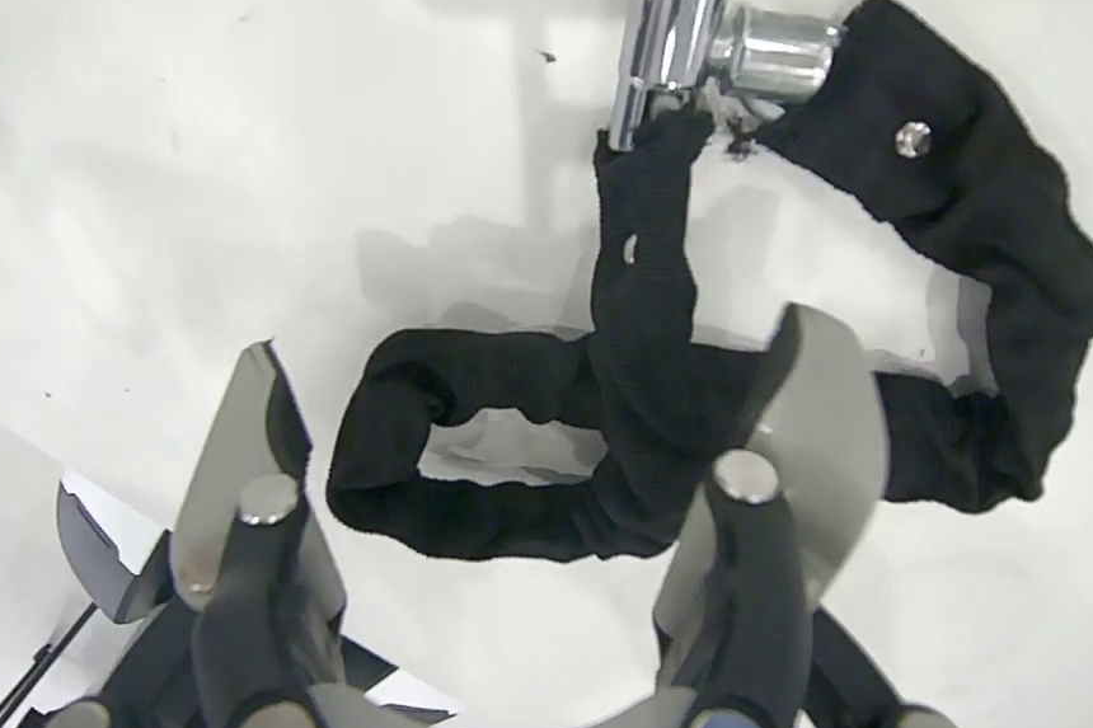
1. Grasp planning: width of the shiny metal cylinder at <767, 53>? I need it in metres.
0.016 metres
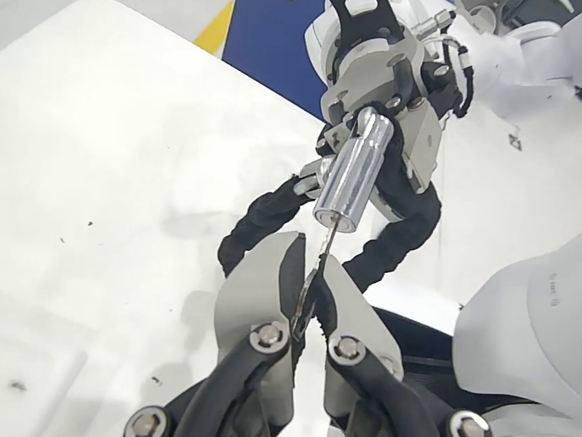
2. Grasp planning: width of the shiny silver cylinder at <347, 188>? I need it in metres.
0.017 metres
